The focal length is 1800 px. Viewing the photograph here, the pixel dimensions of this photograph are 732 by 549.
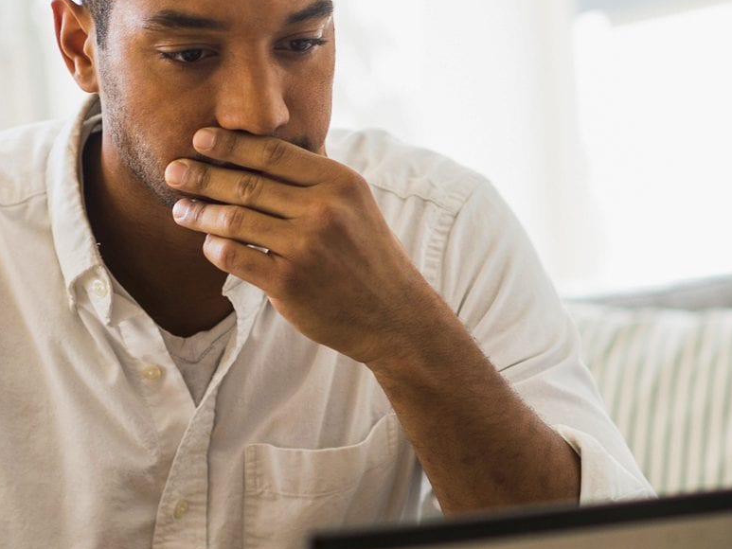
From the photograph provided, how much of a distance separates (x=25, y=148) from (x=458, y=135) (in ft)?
6.12

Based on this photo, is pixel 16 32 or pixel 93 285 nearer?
pixel 93 285

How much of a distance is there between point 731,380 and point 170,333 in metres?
0.87

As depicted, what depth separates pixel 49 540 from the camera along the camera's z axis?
141 centimetres

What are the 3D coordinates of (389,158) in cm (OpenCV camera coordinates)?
(2, -10, 156)

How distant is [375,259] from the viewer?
1.23 meters

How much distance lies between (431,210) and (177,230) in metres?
0.22

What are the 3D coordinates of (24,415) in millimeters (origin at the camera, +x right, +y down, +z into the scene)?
(-268, 110, 1418)

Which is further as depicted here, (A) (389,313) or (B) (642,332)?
(B) (642,332)

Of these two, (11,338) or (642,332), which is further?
(642,332)

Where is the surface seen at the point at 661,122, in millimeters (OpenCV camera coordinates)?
(488, -251, 2967)

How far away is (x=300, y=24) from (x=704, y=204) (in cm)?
167

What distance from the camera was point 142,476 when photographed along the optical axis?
140 centimetres

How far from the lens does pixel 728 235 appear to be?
9.19 ft

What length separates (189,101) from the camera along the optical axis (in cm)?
130

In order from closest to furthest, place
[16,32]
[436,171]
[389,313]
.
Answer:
[389,313]
[436,171]
[16,32]

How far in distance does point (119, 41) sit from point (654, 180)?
177 centimetres

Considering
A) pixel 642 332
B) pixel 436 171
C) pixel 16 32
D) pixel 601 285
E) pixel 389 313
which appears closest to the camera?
pixel 389 313

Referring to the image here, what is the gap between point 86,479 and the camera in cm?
139

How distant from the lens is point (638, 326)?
7.17 feet

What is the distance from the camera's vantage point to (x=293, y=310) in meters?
1.24

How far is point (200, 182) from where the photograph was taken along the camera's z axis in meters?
1.28

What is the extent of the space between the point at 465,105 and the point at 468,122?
0.03 metres
